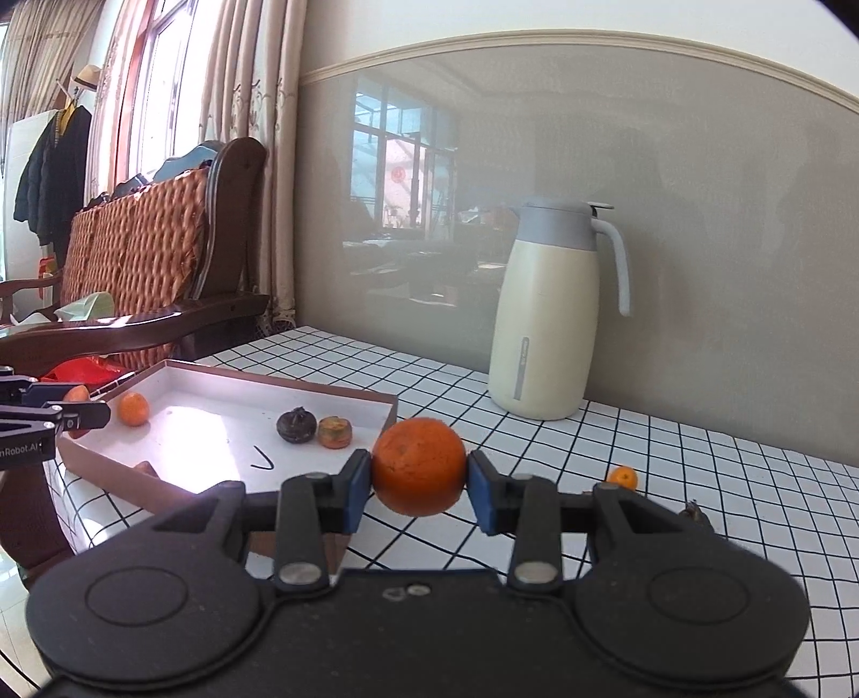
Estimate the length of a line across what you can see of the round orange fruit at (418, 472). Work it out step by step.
True size: about 3.5 cm
Endpoints: (417, 517), (420, 418)
Size in the image = sqrt((420 - 417)^2 + (517 - 418)^2) = 99 px
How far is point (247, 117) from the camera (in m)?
0.71
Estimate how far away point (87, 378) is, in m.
0.69
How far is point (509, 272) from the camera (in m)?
0.48
